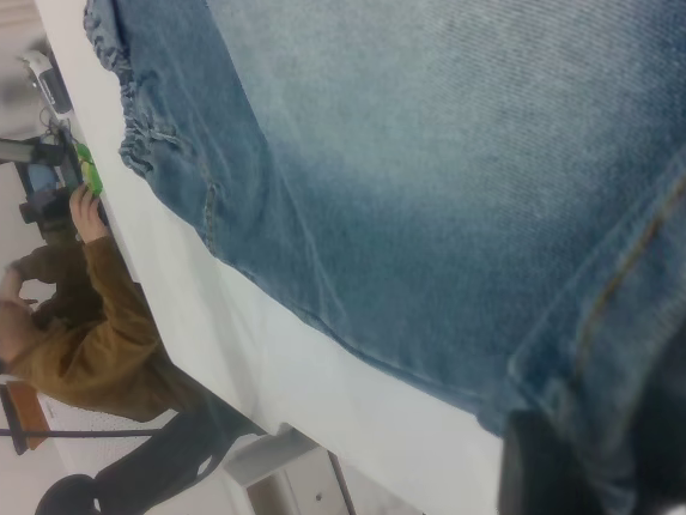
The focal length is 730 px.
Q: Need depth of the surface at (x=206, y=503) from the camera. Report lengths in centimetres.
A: 235.5 cm.
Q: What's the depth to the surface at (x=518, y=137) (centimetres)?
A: 18.7 cm.
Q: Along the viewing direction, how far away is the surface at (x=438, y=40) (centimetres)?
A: 20.0 cm.
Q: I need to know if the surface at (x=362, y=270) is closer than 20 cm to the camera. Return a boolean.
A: False
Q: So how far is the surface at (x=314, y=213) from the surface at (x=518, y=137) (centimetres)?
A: 12.3 cm.
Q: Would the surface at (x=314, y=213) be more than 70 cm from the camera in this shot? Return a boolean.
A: False
